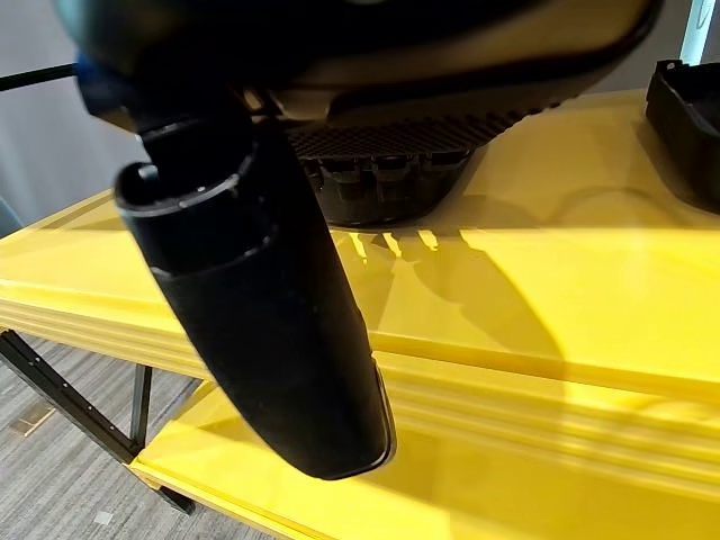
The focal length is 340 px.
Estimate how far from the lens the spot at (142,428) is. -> The depth is 62.7 centimetres.
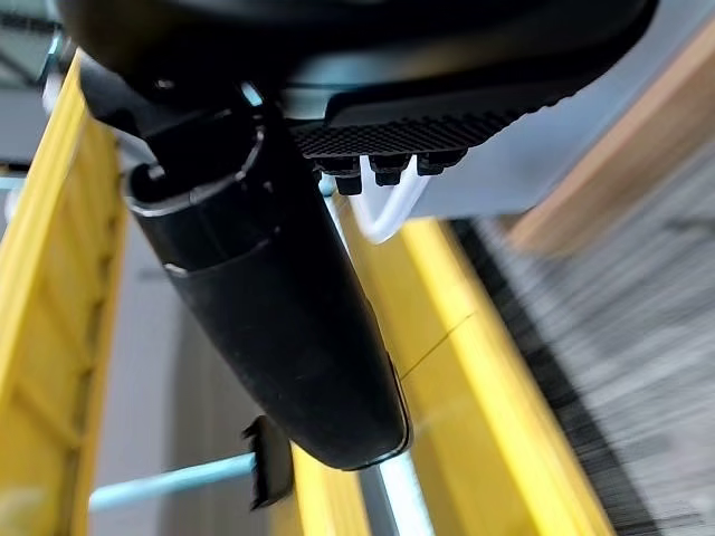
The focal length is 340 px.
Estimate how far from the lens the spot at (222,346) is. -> The depth is 6.1 centimetres.
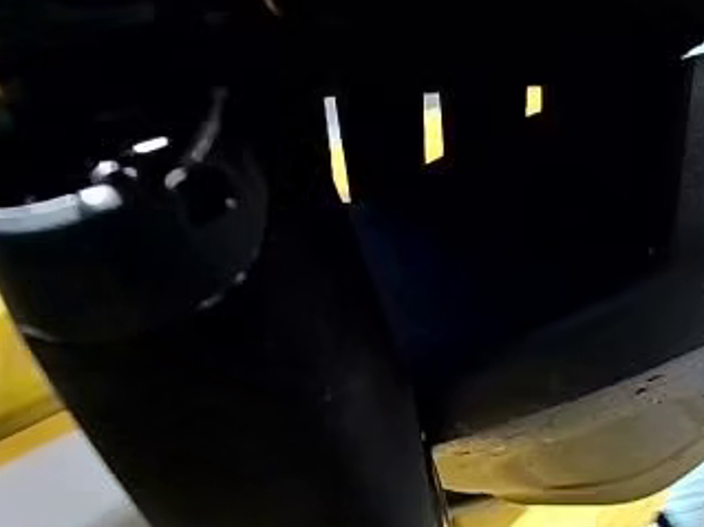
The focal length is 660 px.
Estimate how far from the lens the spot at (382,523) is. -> The depth is 7.1 centimetres.
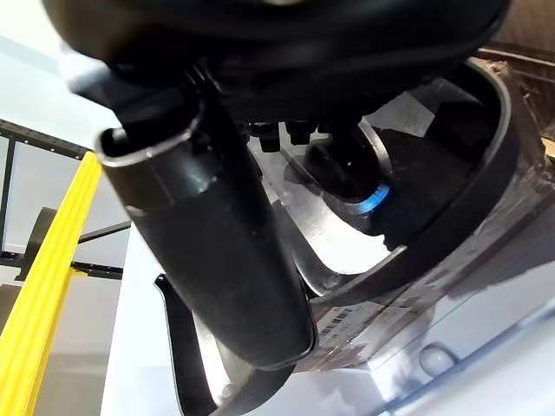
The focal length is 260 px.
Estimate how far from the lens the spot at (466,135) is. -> The depth is 13.7 centimetres.
